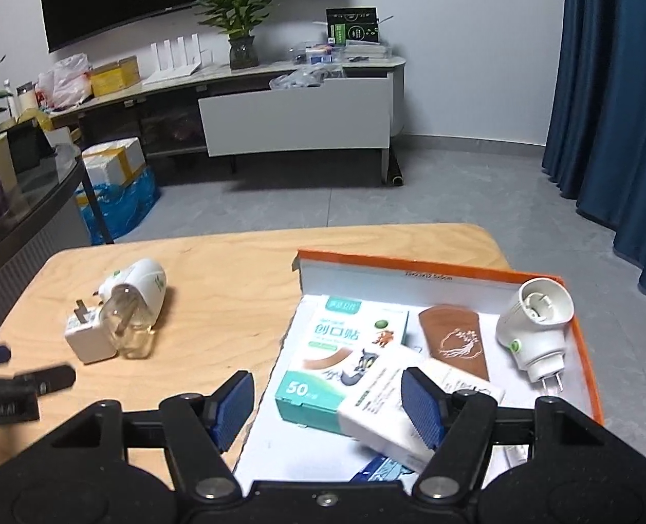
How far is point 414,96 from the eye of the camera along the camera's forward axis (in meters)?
1.470

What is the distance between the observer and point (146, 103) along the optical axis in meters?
1.229

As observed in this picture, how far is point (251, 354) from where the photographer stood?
293 mm

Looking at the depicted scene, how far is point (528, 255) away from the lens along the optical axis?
99.5 cm

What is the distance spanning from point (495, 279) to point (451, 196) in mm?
1067

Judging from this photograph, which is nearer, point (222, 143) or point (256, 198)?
point (222, 143)

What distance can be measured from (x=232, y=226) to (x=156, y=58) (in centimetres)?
88.5

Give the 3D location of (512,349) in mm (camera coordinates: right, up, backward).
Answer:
(139, -62, -252)

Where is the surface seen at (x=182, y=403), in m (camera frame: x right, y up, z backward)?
(-0.036, -0.035, -0.088)

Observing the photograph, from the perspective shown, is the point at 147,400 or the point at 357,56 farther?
the point at 357,56

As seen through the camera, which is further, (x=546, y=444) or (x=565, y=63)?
(x=565, y=63)

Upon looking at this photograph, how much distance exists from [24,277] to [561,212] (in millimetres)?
1529

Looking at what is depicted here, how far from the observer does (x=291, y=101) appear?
1094 mm

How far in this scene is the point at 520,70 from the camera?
4.286ft

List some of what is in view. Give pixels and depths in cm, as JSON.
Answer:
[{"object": "brown pouch", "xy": [456, 341], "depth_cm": 25.9}, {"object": "orange-rimmed box lid", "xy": [484, 294], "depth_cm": 29.6}, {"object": "dark counter", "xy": [17, 228], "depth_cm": 41.2}, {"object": "TV cabinet", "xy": [299, 120], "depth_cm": 113.1}, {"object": "teal bandage box", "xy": [325, 377], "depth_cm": 23.3}, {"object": "white box", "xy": [384, 415], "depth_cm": 18.4}]

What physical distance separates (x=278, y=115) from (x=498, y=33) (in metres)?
0.967

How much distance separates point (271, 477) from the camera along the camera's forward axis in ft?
0.683

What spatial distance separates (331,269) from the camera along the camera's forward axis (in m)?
0.320
